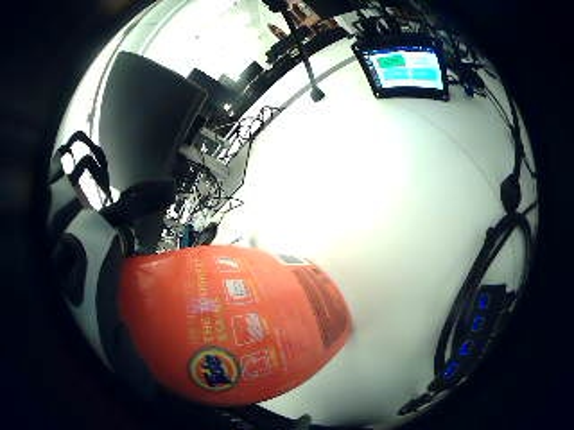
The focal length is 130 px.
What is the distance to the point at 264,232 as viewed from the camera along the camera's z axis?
0.22 m

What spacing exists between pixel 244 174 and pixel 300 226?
0.24 m

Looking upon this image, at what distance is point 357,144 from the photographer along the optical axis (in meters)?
0.16

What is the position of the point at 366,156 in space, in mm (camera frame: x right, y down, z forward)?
(91, -61, 145)

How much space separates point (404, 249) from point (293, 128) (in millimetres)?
298

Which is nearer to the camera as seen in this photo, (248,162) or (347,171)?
(347,171)

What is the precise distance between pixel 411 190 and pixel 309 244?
0.12 m

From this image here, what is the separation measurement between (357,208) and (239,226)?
0.786 feet

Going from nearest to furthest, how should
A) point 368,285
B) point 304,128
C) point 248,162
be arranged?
point 368,285, point 304,128, point 248,162

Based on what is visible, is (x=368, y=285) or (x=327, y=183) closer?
(x=368, y=285)

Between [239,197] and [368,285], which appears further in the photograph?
[239,197]

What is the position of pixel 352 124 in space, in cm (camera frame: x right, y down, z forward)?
(9.3, -12.6, 17.4)

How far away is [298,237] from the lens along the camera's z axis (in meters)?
0.17

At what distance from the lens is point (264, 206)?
0.799 feet

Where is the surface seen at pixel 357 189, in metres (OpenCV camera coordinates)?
(0.074, -0.020, 0.141)

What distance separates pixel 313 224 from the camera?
0.17m

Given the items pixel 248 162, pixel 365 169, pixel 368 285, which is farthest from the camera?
pixel 248 162

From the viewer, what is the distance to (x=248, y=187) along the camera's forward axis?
30.9cm

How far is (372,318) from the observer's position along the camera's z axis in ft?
0.28

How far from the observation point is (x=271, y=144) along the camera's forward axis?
12.18 inches

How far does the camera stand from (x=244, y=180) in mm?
334

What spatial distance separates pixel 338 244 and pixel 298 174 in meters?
0.13

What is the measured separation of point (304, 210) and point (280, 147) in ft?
0.56
